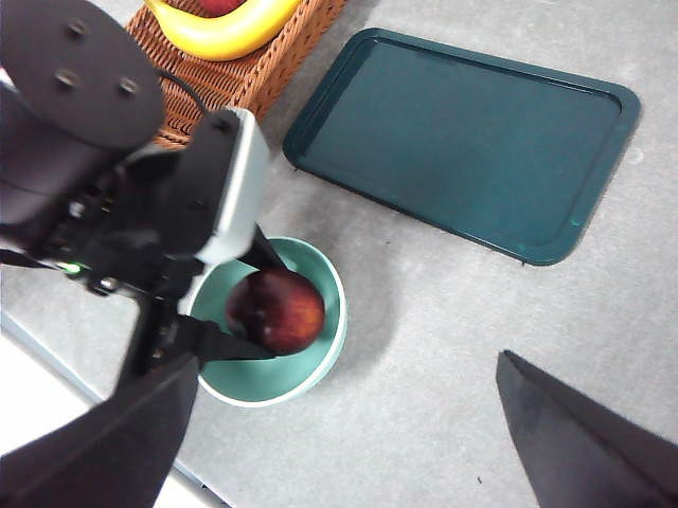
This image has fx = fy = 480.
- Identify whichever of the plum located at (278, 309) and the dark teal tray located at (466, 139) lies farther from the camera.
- the dark teal tray
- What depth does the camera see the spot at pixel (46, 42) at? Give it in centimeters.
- 15.0 centimeters
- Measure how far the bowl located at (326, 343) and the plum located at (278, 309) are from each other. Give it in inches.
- 2.4 inches
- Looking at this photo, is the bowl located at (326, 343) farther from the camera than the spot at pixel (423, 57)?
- no
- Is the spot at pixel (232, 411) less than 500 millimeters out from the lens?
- yes
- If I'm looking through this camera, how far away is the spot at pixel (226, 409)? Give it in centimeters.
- 37.0 centimeters
